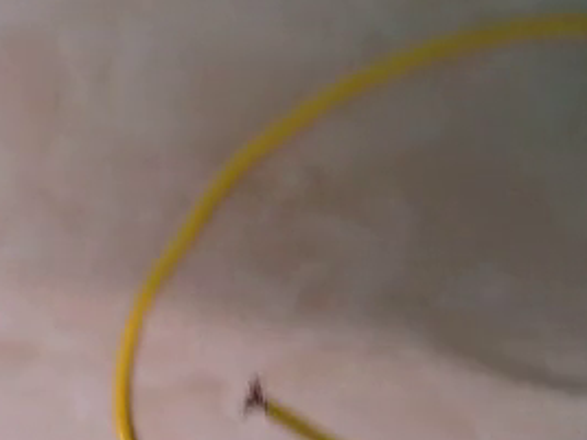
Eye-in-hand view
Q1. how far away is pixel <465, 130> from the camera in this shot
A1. Approximately 16.1 centimetres.

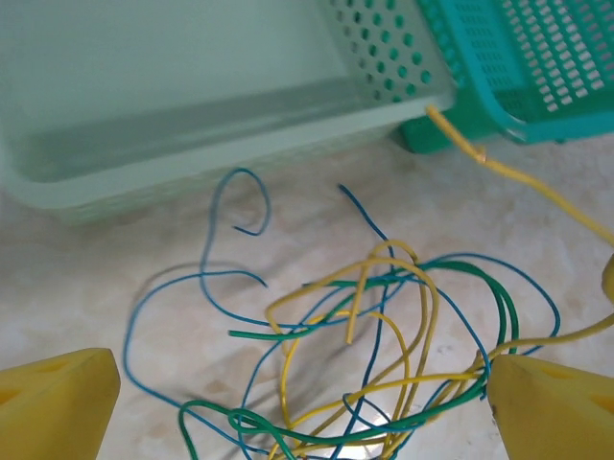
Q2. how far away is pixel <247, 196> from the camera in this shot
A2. Approximately 26.0 centimetres.

